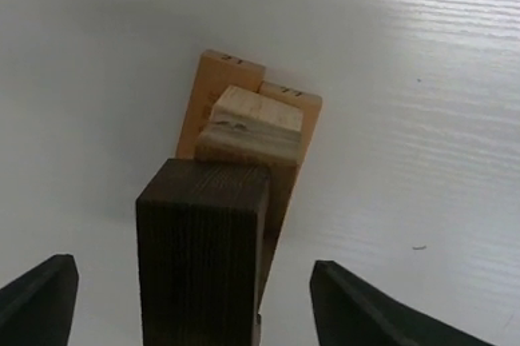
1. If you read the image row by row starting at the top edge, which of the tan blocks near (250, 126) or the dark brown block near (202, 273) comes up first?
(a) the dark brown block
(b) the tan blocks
b
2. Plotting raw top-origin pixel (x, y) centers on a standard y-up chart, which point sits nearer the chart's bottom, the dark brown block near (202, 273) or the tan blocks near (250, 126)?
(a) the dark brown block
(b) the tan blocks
b
